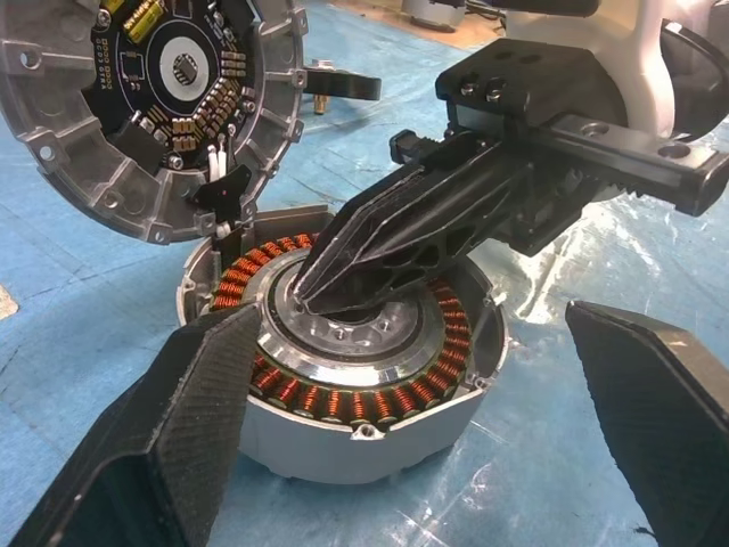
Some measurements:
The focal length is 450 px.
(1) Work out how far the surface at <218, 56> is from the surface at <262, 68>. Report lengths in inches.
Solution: 0.6 inches
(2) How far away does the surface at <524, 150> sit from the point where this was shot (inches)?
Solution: 4.7 inches
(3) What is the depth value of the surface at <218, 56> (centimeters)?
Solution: 12.3 centimeters
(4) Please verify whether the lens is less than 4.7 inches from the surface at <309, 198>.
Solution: nope
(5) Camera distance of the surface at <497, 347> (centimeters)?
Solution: 12.3 centimeters
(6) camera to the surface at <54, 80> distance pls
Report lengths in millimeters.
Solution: 86 millimeters
